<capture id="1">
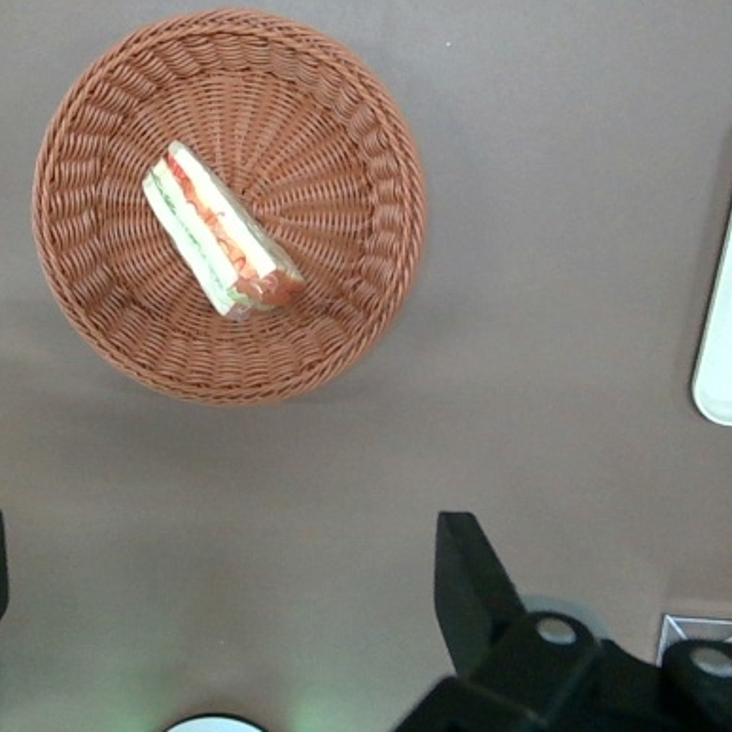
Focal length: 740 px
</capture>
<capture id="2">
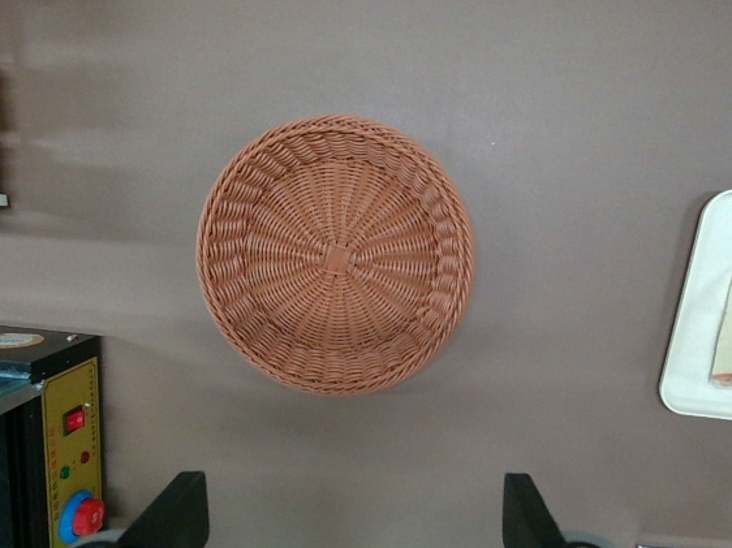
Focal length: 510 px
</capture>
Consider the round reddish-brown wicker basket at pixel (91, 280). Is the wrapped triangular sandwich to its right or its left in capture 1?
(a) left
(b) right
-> (b)
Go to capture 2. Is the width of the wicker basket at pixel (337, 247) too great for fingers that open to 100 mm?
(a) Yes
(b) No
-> (a)
